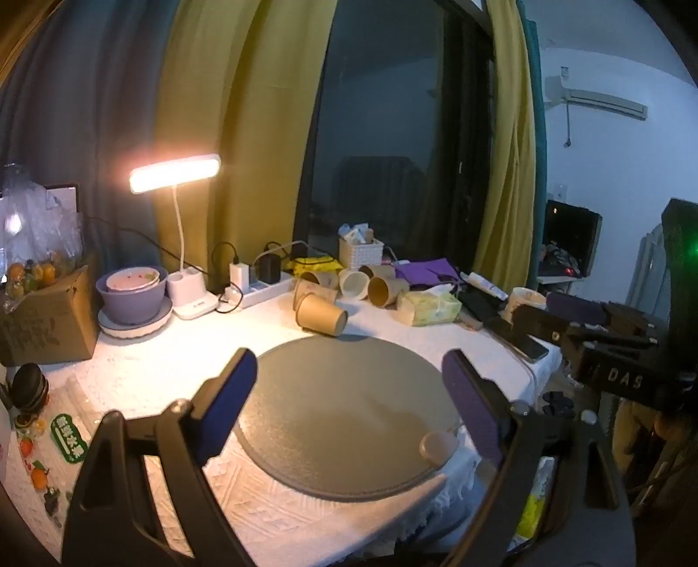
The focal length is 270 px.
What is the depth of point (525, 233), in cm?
104.7
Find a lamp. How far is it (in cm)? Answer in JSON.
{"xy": [187, 292], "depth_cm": 49.5}
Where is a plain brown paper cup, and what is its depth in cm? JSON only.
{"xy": [369, 272], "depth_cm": 66.3}
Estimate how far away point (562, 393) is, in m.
1.169
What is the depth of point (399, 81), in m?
0.832
